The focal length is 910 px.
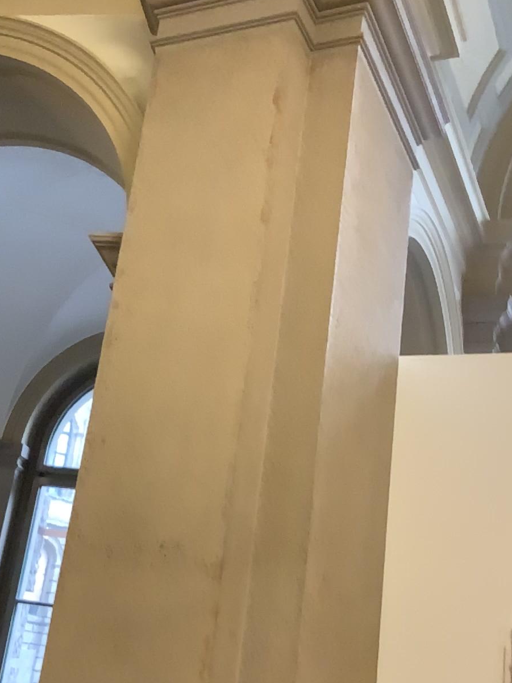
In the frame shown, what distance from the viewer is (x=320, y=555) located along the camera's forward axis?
9.12 ft

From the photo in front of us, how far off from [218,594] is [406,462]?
4.29 ft

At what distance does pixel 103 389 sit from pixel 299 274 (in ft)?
2.40

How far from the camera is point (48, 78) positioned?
3784mm

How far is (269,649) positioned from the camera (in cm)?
259

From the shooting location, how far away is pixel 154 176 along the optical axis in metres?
3.17

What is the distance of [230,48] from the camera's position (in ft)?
10.7

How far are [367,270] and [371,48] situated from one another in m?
0.86

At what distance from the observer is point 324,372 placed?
2.92 meters

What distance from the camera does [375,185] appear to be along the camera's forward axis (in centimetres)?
357

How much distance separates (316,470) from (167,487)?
469mm

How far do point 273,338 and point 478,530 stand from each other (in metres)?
1.16

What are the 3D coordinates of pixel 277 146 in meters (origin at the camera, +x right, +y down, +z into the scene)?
(0.07, -0.64, 3.02)

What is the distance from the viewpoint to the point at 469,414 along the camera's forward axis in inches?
141

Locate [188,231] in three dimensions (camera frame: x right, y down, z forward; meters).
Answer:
(-0.22, -0.36, 3.02)

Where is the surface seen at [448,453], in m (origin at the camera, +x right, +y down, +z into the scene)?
(0.74, 0.43, 3.56)

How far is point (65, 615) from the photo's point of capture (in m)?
2.68
